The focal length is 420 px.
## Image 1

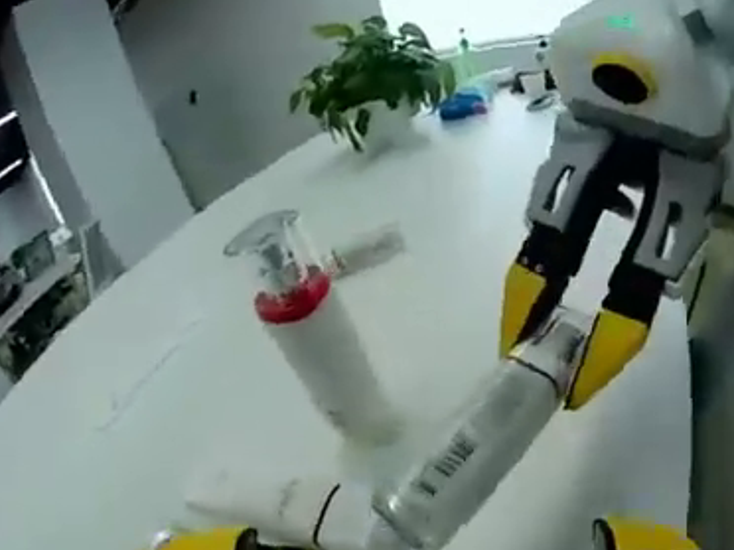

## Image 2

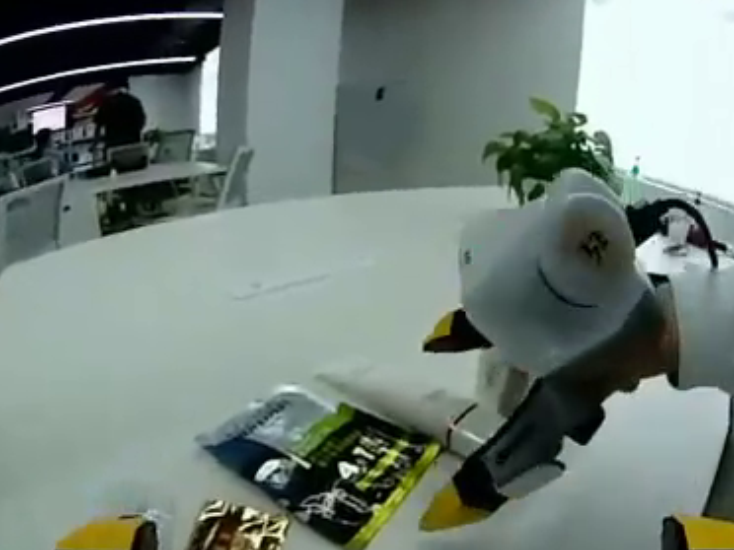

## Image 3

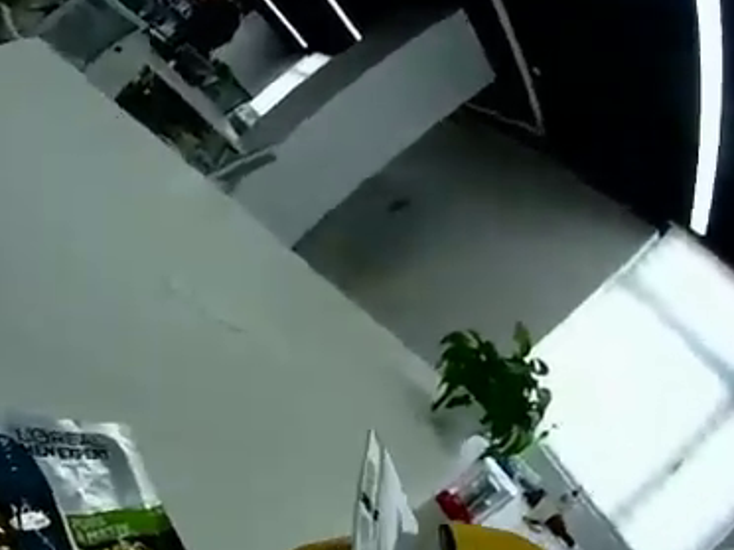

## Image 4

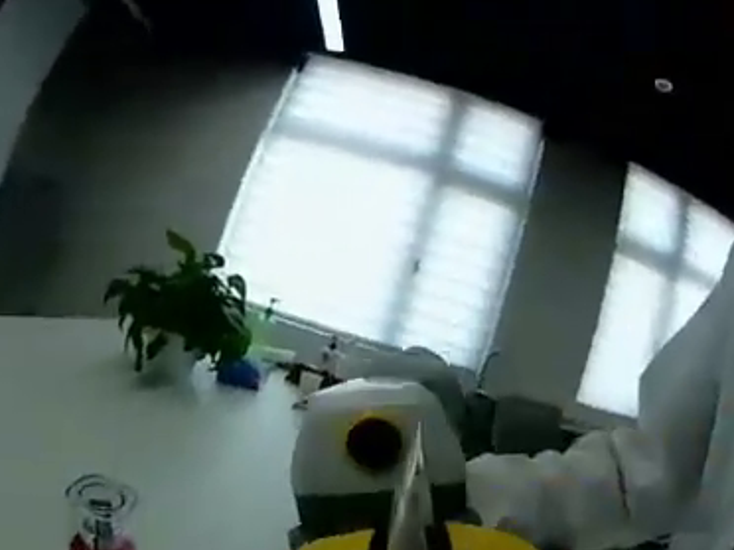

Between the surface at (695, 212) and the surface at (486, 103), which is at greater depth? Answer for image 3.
I think the surface at (486, 103).
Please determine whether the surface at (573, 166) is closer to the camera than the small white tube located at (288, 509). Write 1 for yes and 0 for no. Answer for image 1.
1
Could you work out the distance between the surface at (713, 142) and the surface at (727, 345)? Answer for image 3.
Around 1.326 meters.
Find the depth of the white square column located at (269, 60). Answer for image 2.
The camera is 2.677 meters from the white square column located at (269, 60).
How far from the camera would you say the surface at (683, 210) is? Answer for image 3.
2.427 meters, roughly.
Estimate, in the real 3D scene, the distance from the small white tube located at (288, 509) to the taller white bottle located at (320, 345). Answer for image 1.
Around 0.104 meters, point to point.
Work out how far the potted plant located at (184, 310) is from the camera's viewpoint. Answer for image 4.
I'd estimate 0.898 meters.
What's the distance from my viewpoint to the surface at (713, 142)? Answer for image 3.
1.515 meters from the camera.
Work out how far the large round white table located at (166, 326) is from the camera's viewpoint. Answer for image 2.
Roughly 0.487 meters.
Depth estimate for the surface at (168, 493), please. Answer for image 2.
0.249 meters or so.
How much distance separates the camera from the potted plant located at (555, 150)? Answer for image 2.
It's roughly 0.960 meters from the lens.
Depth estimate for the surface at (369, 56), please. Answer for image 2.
Depth: 3.539 meters.
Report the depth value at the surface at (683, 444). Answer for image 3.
Roughly 1.805 meters from the viewpoint.
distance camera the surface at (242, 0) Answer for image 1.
The depth is 2.481 meters.
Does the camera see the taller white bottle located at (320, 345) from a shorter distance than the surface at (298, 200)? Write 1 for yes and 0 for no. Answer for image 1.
1
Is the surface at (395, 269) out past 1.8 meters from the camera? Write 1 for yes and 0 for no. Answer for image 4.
1
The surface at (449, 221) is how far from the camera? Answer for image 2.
I'd say 1.045 meters.
